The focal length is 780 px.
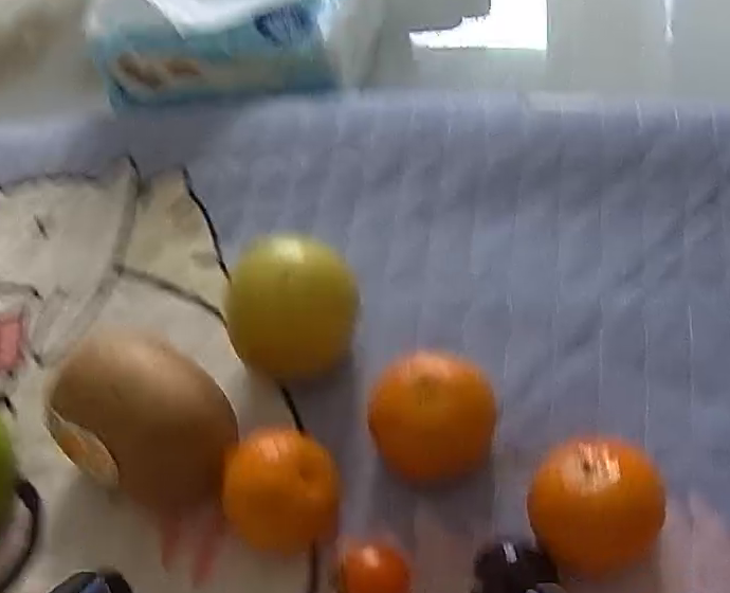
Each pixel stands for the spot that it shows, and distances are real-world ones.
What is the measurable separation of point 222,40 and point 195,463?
0.712 ft

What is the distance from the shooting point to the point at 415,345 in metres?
0.273

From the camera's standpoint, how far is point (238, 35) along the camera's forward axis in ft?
1.175

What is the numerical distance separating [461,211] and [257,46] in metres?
0.135

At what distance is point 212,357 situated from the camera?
285 millimetres

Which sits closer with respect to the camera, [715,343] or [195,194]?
[715,343]

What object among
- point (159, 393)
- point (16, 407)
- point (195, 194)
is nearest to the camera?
point (159, 393)

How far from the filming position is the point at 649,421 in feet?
0.793

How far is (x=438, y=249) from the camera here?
294 mm

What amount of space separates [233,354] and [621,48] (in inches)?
10.20

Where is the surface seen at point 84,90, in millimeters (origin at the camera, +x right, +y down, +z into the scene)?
(-168, -129, 451)

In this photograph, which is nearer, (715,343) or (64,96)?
(715,343)

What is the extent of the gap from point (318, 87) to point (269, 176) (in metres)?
0.065

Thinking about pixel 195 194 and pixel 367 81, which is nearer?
pixel 195 194

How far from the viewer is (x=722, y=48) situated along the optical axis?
0.379 m

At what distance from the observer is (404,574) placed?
21.8cm

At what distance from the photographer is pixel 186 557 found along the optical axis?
0.240 m

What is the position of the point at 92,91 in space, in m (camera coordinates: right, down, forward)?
(-0.162, -0.128, 0.449)

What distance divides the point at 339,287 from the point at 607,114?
13.9cm

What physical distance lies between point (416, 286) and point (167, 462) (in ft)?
0.364

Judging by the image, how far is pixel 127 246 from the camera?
1.060ft

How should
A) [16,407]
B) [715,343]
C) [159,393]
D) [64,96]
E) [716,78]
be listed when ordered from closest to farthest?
[159,393] → [715,343] → [16,407] → [716,78] → [64,96]

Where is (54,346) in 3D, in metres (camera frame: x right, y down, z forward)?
(-0.124, 0.018, 0.300)
